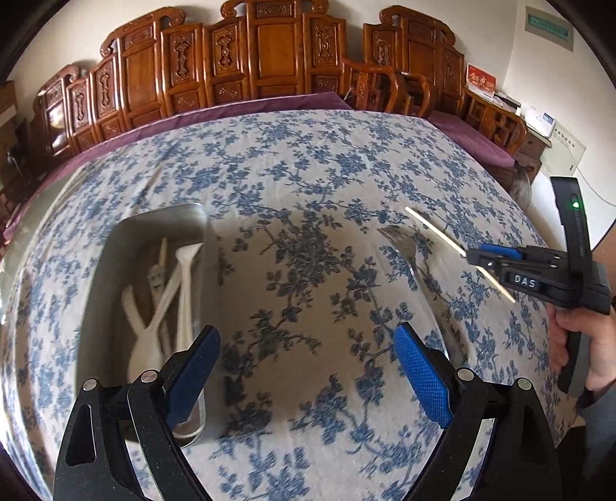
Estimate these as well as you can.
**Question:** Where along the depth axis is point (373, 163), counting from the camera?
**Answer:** Approximately 35.6cm.

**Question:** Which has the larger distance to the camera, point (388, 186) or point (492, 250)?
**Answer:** Point (388, 186).

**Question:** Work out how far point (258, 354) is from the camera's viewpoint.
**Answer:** Approximately 18.0cm.

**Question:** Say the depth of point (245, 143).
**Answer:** Approximately 38.9cm.

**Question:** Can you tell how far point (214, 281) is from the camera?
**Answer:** Approximately 19.9cm.

